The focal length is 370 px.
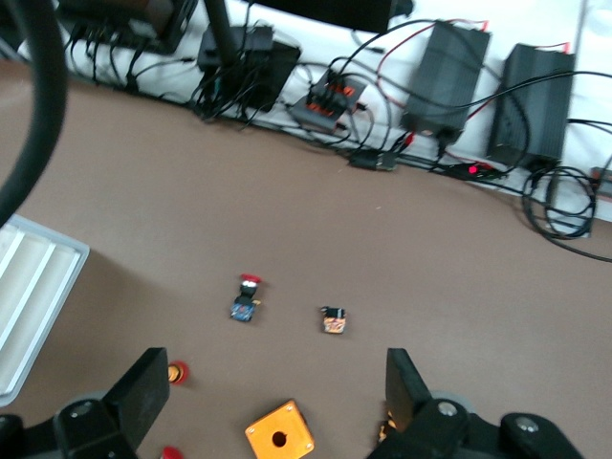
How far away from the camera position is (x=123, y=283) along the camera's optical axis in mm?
677

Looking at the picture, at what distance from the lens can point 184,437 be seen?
0.600 meters

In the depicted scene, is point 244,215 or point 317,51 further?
point 317,51

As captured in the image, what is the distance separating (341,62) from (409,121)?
0.211 metres

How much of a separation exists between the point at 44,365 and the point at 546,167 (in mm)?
968

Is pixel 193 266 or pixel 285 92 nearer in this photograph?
pixel 193 266

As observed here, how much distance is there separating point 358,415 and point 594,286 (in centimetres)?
47.3

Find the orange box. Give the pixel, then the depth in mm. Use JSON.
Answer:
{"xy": [278, 438], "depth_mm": 545}

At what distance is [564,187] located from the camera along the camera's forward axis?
699 millimetres

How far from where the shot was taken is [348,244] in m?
0.685

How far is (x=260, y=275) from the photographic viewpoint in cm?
67.3

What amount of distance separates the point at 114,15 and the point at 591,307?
3.486 feet

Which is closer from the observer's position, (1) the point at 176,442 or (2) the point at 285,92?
(1) the point at 176,442

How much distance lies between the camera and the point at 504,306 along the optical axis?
2.115 ft

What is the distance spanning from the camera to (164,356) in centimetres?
15.1

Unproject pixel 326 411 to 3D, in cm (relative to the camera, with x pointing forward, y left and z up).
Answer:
(60.5, -2.9, -29.2)

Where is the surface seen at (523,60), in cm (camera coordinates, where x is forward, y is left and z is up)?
(72.1, -42.2, 34.0)

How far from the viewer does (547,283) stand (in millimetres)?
653
